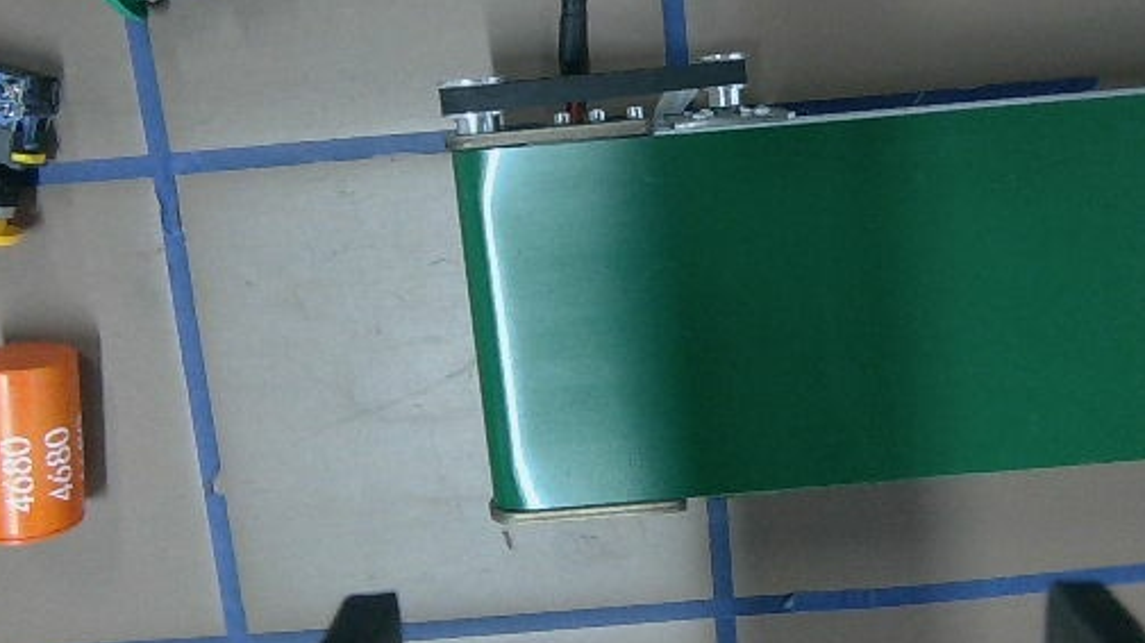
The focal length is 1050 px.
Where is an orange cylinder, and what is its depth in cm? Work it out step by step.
Pixel: (19, 387)
Edge pixels: (19, 343), (26, 541)
Apparent span = √((26 − 19)² + (541 − 343)²) = 198 px
Physical span ≈ 8.9 cm
Depth = focal length × physical span / apparent span = 1050 × 8.9 / 198 = 47.2 cm
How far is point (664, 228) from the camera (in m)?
0.411
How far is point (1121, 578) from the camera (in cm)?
51.3
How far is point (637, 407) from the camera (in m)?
0.423
